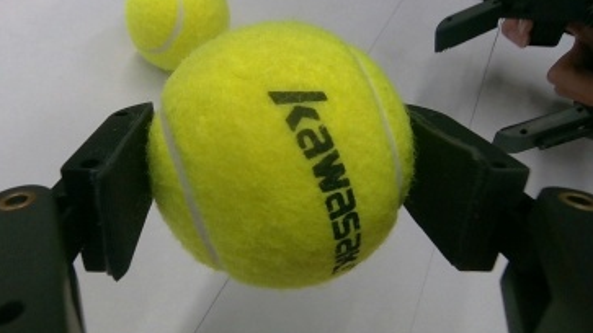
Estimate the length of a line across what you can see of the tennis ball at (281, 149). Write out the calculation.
Physical size ~ 5.3 cm
Opposite edges: (237, 279), (323, 31)
Size in pixels = sqrt((323 - 237)**2 + (279 - 31)**2) = 262 px
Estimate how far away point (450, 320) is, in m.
0.185
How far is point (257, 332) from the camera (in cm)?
16.7
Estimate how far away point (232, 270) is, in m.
0.071
